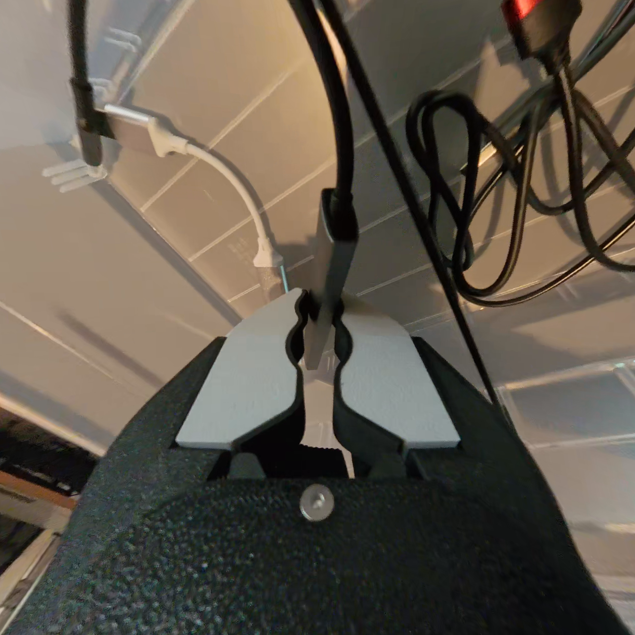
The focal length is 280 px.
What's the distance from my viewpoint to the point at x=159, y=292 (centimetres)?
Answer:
16.3 cm from the camera.
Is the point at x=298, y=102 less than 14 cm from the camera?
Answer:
yes
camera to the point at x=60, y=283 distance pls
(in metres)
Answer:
0.120 m from the camera.
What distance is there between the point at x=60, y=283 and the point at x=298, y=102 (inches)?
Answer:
My estimate is 4.9 in.
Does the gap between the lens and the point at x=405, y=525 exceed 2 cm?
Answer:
yes
